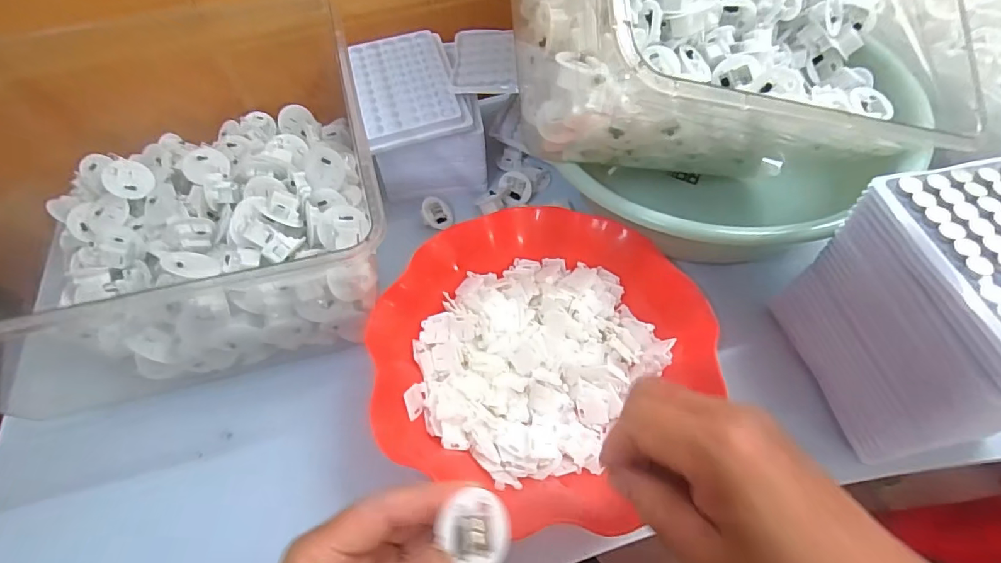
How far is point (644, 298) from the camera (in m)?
0.318
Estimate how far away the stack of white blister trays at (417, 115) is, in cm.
46.7
